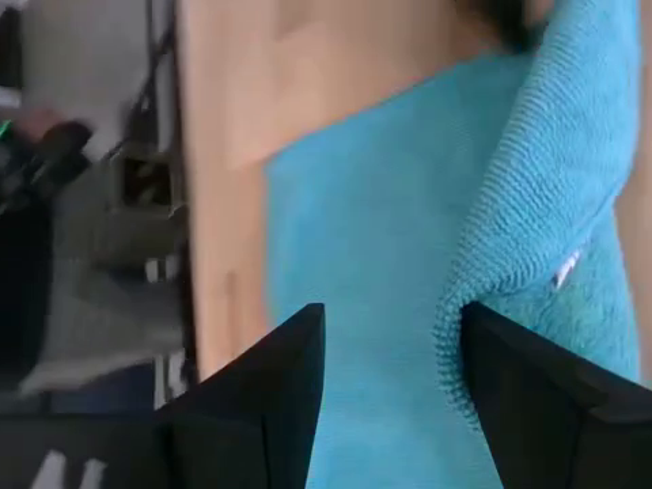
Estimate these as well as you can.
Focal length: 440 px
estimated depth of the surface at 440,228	19.8 cm
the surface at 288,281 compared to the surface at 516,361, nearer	the surface at 516,361
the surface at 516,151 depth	10.7 cm
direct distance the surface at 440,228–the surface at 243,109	16.7 cm
